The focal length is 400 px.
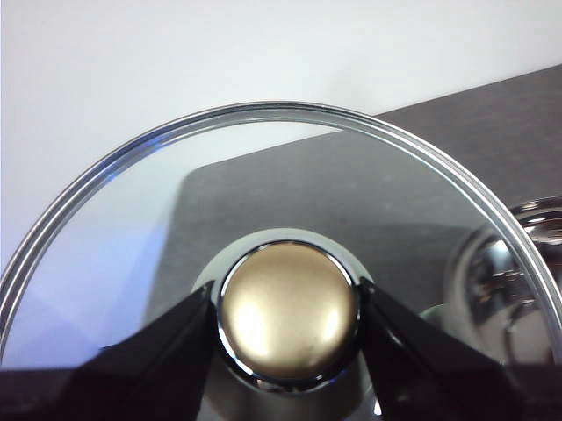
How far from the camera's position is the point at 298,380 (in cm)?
9.8

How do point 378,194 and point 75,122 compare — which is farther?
point 75,122

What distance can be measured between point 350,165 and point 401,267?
264mm

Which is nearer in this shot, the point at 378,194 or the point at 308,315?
the point at 308,315

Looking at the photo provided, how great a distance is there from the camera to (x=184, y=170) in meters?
0.933

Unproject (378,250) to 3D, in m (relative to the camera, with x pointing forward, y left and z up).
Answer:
(0.603, -0.137, -0.060)

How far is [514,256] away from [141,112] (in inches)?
30.97

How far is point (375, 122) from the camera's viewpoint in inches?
6.56

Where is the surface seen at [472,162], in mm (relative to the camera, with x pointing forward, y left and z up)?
(675, -312, 82)

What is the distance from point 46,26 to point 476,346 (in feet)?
2.618

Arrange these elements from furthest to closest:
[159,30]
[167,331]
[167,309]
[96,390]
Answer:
[159,30], [167,309], [167,331], [96,390]

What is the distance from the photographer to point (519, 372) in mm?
56

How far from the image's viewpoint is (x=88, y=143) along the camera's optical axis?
844mm

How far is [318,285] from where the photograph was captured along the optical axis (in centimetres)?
10.6

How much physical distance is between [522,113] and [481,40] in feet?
0.513

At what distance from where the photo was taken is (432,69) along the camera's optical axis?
0.787m

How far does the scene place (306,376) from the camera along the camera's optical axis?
98 millimetres
